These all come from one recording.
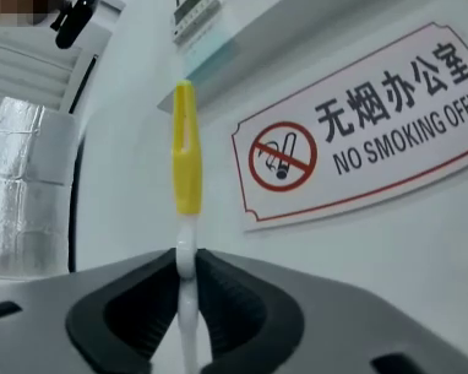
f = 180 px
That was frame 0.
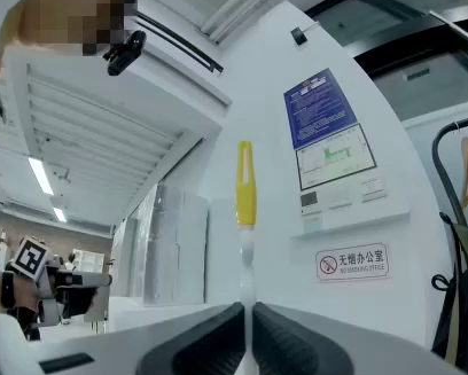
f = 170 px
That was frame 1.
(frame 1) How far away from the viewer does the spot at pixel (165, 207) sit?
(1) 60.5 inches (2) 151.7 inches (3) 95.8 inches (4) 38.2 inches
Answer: (4) 38.2 inches
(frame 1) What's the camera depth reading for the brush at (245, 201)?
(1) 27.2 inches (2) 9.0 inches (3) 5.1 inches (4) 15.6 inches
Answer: (3) 5.1 inches
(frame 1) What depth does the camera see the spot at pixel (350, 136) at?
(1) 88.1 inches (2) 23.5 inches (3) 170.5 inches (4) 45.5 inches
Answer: (2) 23.5 inches
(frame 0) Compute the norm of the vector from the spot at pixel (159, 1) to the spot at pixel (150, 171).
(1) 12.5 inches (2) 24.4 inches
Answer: (2) 24.4 inches
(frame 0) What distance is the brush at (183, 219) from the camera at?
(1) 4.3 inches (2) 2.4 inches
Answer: (1) 4.3 inches
